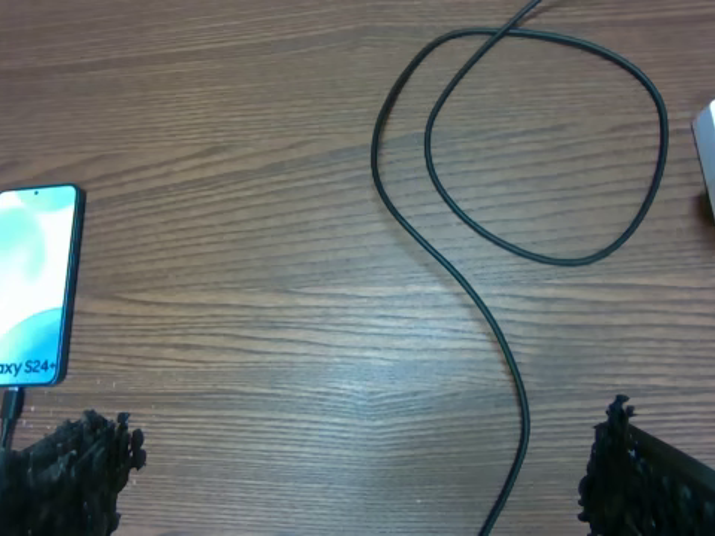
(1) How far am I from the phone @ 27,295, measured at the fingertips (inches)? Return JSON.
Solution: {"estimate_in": 15}
